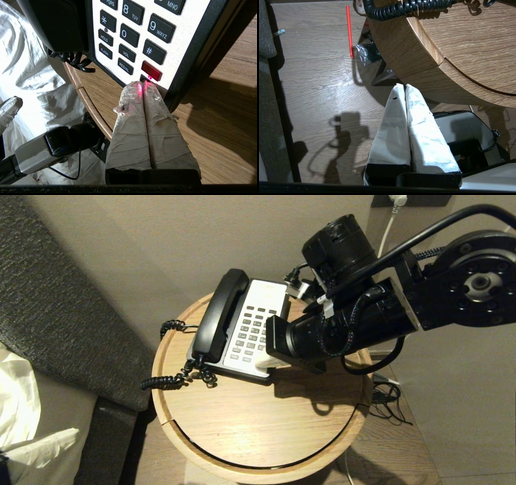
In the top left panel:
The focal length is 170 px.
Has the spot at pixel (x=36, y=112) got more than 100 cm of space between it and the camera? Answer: No
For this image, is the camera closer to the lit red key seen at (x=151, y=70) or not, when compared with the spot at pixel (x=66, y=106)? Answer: Yes
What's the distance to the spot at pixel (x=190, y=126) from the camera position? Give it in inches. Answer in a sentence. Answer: The spot at pixel (x=190, y=126) lies at roughly 6 in from the camera.
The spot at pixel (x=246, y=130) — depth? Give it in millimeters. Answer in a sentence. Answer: Looking through the camera, the spot at pixel (x=246, y=130) is about 116 mm away.
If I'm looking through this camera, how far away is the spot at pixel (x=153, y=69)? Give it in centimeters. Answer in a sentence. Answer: The spot at pixel (x=153, y=69) appears at a camera distance of 10 cm.
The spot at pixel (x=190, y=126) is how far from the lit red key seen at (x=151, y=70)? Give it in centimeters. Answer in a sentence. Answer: The Euclidean distance from the lit red key seen at (x=151, y=70) to the spot at pixel (x=190, y=126) measures 7 cm.
